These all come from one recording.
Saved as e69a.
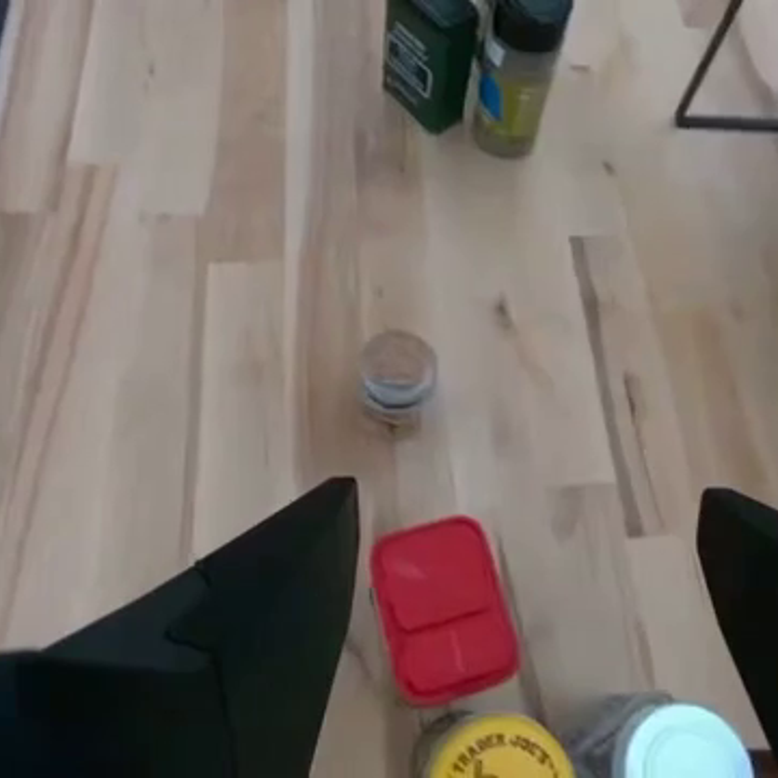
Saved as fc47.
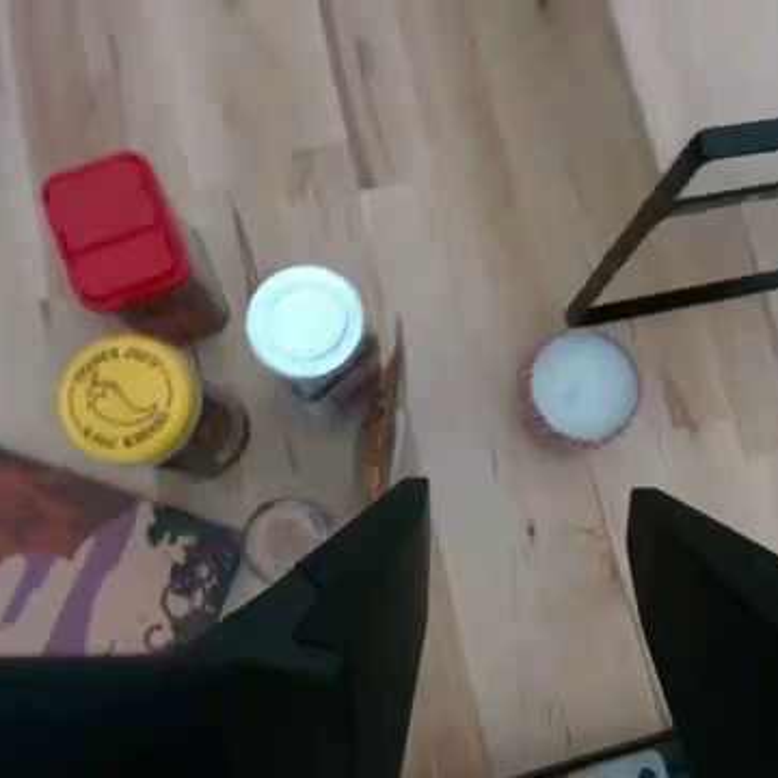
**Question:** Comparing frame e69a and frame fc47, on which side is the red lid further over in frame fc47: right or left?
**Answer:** Left

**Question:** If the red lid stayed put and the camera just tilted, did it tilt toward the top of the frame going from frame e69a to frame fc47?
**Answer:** No

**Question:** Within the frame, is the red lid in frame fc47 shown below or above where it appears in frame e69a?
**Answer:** Above

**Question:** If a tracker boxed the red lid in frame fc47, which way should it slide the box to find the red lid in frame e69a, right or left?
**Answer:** Right

